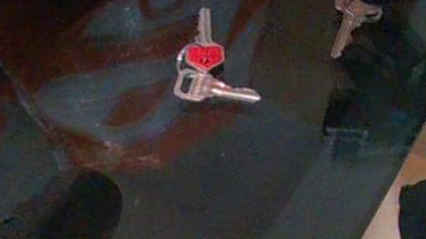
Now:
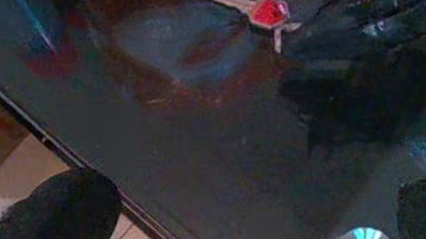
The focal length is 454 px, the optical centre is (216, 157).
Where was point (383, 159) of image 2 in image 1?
[279, 212]
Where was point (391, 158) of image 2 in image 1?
[287, 211]
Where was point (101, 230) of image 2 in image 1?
on the gripper
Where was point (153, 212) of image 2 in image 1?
out of view
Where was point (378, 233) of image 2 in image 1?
out of view
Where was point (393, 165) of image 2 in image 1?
[289, 218]
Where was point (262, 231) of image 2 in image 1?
out of view
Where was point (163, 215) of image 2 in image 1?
out of view
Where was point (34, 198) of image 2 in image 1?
on the gripper
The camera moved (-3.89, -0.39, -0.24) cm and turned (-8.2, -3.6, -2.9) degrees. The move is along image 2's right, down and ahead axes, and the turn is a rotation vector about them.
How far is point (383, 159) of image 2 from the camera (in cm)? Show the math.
In image 1: (279, 212)
Lens distortion: small
Without the rotation = (279, 212) rotated by (8.2, 3.6, 2.9) degrees = (307, 151)
Disparity in x = 307 - 383 = -76 px
Pixels from centre = 307 - 216 = 91 px
Depth = (focal length * move right - pixels from centre * move ahead) / disparity = (454 * (-3.89) - 91 * (-0.24)) / (-76) = (-1766.06 - (-21.84)) / (-76) = -1744.22 / (-76) = 23.0 cm
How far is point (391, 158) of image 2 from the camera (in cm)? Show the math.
In image 1: (287, 211)
Lens distortion: small
Without the rotation = (287, 211) rotated by (8.2, 3.6, 2.9) degrees = (315, 150)
Disparity in x = 315 - 391 = -76 px
Pixels from centre = 315 - 216 = 99 px
Depth = (focal length * move right - pixels from centre * move ahead) / disparity = (454 * (-3.89) - 99 * (-0.24)) / (-76) = (-1766.06 - (-23.76)) / (-76) = -1742.3 / (-76) = 22.9 cm
